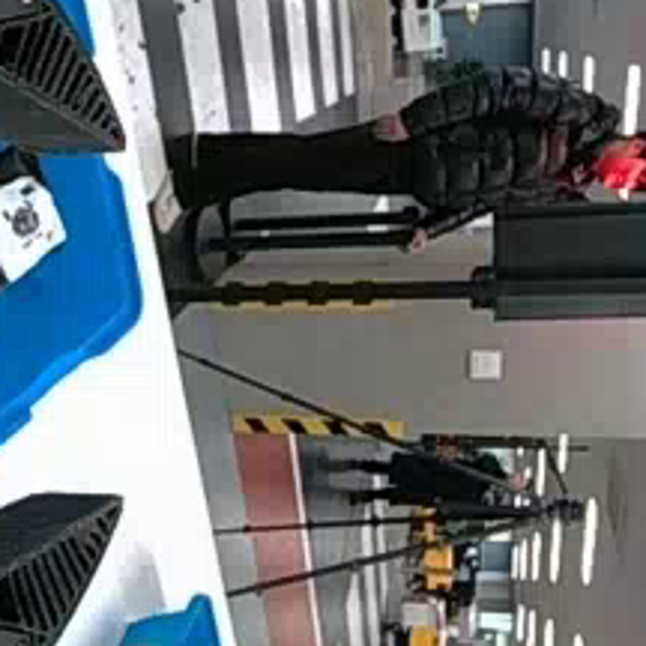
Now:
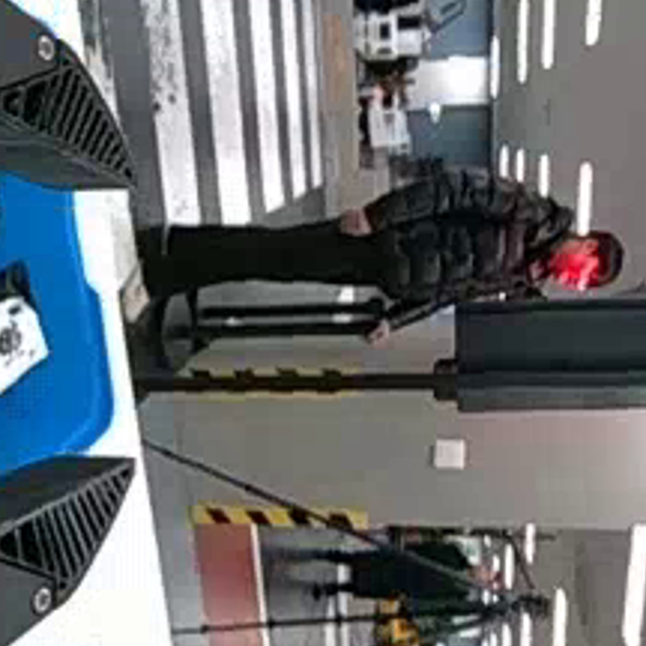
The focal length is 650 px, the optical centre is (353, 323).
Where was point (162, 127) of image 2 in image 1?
[187, 29]
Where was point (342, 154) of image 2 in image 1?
[375, 58]
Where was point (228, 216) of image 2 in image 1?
[258, 125]
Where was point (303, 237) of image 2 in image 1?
[336, 144]
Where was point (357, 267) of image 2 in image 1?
[392, 175]
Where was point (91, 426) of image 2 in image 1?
[119, 319]
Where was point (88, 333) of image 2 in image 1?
[110, 219]
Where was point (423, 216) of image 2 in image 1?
[461, 119]
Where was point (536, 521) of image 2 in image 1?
[570, 432]
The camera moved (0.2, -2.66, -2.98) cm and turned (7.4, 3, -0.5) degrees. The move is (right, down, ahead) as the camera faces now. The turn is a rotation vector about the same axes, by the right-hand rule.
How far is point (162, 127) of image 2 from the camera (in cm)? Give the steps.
In image 1: (187, 29)
Lens distortion: small
Without the rotation = (187, 29) rotated by (-7.4, -3, 0.5) degrees = (161, 120)
Disparity in y = 120 - 127 = -7 px, too small to triangulate
Estimated depth ~ 269.1 cm
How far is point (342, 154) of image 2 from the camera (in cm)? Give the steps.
In image 1: (375, 58)
Lens distortion: small
Without the rotation = (375, 58) rotated by (-7.4, -3, 0.5) degrees = (343, 152)
Disparity in y = 152 - 154 = -2 px, too small to triangulate
Estimated depth ~ 713.7 cm
